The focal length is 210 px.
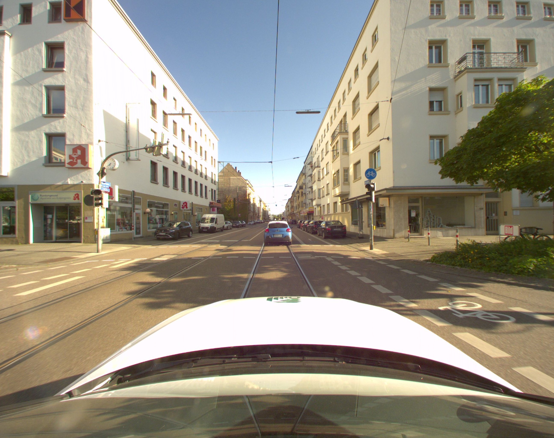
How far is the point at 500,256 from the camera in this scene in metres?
6.01

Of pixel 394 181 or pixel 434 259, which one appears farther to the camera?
pixel 394 181

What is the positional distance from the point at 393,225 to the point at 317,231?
780 centimetres

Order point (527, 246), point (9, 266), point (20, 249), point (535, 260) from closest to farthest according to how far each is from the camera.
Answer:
point (535, 260) < point (527, 246) < point (9, 266) < point (20, 249)

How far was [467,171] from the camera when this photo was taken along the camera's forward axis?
7.42 meters

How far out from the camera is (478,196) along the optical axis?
13870mm

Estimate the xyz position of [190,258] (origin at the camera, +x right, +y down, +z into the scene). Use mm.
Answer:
(-3740, 1658, 8549)

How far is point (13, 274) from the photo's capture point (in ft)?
21.8

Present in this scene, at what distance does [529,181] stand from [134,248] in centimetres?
1788

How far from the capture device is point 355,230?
20.7 metres

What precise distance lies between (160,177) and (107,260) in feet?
49.0

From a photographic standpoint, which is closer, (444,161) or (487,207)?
(444,161)

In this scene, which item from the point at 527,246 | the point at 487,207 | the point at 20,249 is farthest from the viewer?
the point at 487,207

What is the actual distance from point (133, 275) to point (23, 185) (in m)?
15.3

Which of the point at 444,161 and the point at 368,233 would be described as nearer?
the point at 444,161

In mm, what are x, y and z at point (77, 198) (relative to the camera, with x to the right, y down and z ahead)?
(-13506, -1270, 13790)

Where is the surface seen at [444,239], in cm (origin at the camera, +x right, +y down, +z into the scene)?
(978, 128, 1240)

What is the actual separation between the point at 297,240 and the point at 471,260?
34.1 feet

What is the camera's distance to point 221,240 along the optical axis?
52.3 feet

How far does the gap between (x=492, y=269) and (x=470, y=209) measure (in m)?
11.2

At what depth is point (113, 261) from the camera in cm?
842

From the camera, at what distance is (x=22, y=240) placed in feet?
44.9

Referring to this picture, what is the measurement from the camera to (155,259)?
28.2ft
